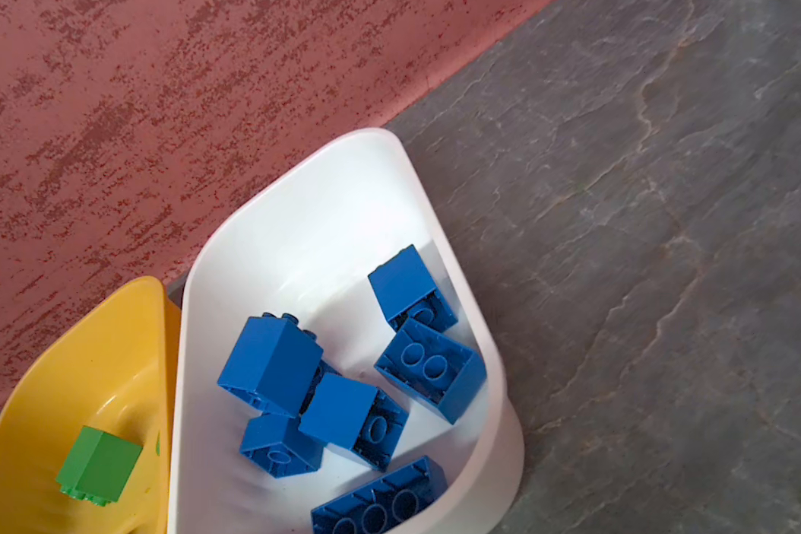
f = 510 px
If a robot correctly reported which side of the green block located at (96, 472) the blue block located at (405, 287) is on, what did it report, right or left? Return JSON.
=> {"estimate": "right"}
If you pan a magnifier downward starting at the photo's top edge, which of the blue block located at (405, 287) or the green block located at (96, 472) does it pass over first? Return JSON.
=> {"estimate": "the blue block"}
Listing them right to left as the camera sees them, which should I name first, the blue block located at (405, 287) or the green block located at (96, 472)? Return JSON.
=> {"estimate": "the blue block"}
